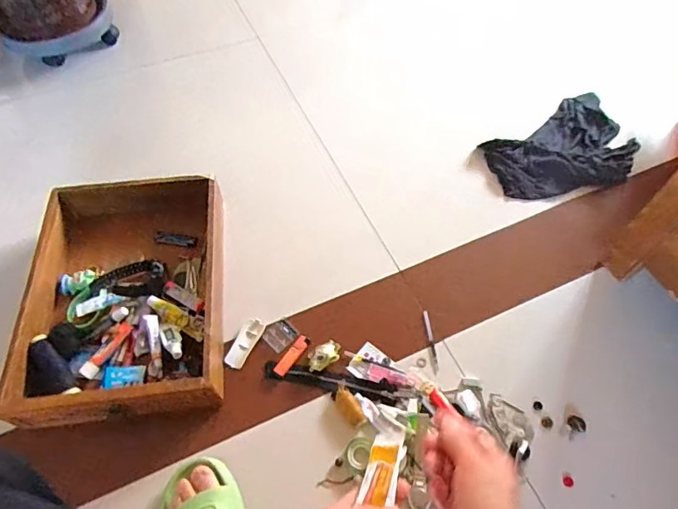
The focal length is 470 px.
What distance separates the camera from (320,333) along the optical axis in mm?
796

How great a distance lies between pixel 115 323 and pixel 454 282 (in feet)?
1.888

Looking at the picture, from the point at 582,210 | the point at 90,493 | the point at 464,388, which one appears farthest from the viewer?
the point at 582,210

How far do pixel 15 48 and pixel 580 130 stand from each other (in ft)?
4.528

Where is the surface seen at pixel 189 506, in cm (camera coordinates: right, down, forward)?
(-19.7, 33.1, 61.6)

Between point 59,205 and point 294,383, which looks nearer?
point 294,383

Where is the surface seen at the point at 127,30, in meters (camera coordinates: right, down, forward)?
(-0.565, -0.599, 1.250)

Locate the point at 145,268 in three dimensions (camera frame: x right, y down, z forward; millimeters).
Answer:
(-337, 24, 816)

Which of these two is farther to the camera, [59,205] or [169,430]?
[59,205]

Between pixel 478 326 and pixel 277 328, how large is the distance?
345mm

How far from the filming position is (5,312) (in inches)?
33.32

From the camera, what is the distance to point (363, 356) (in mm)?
779

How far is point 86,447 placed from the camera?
652mm

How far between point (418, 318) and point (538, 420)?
0.242 metres

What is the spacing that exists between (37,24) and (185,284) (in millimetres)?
826

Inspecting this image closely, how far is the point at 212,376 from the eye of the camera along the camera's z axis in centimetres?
68.4

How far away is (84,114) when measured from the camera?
1.258 meters

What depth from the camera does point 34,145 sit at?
3.924ft

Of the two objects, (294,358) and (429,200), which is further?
(429,200)

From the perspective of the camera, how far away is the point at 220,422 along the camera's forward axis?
28.27 inches

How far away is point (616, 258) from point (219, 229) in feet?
2.322

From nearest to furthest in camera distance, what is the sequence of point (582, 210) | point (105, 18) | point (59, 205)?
point (59, 205) < point (582, 210) < point (105, 18)

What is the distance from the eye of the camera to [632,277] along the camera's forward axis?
0.822 metres
